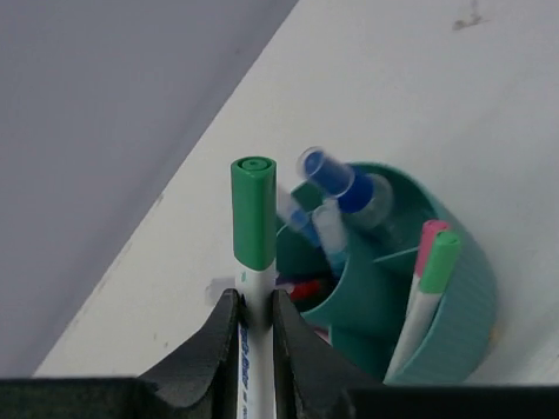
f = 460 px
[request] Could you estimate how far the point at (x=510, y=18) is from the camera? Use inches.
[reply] 15.0
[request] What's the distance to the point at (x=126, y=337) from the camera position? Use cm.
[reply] 56.4
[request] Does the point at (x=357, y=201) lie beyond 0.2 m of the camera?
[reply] Yes.
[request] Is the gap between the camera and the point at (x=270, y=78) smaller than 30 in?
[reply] Yes.
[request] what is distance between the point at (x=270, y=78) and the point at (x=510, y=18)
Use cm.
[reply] 27.5
